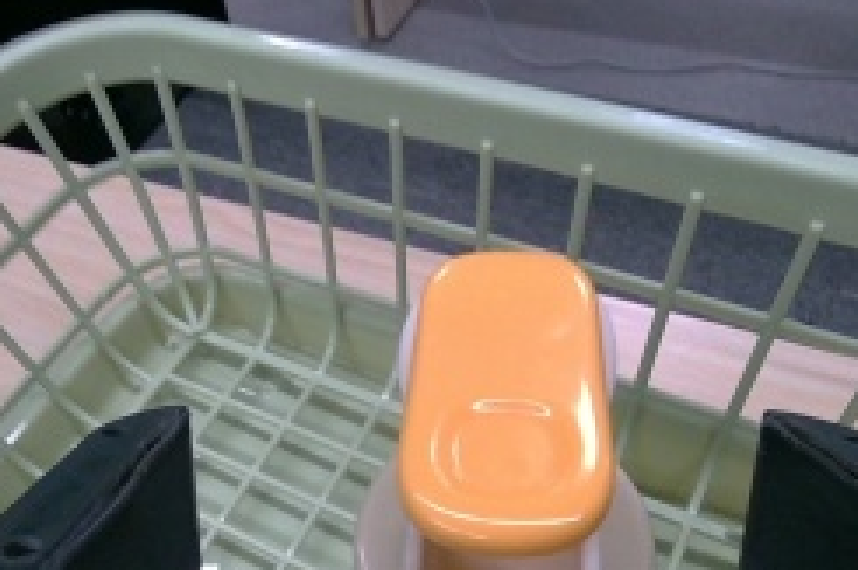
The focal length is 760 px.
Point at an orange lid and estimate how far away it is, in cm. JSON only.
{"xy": [506, 400], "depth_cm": 9.2}
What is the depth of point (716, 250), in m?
1.176
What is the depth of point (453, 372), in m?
0.095
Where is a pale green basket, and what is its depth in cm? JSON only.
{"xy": [712, 159], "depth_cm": 18.7}
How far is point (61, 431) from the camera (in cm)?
29.3
